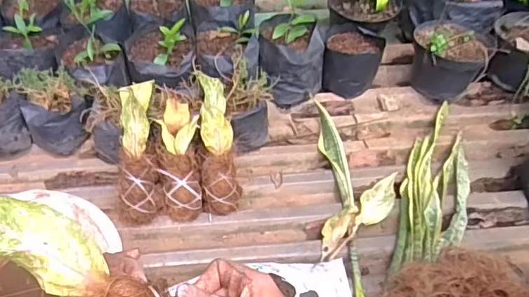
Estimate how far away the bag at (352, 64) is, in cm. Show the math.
Edge pixels: (349, 24), (349, 99)
Physical size ≈ 17.9 cm
Apparent size = 99 - 24 = 75 px
Focal length ≈ 490 px
Distance = focal length · physical size / apparent size = 490 · 17.9 / 75 = 116.9 cm
